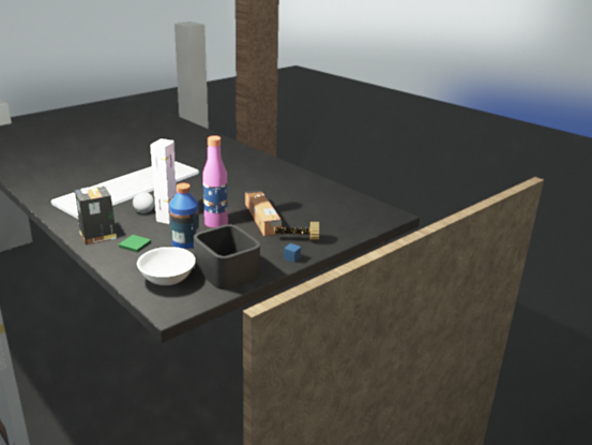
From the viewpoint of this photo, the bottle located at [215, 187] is 1.49 meters away.
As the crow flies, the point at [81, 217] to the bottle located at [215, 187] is 0.33 meters.
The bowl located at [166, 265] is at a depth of 1.34 meters.
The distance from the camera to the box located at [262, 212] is 1.54 meters.
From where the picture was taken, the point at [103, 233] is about 1.44 meters away.
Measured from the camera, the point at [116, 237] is 1.47 meters away.
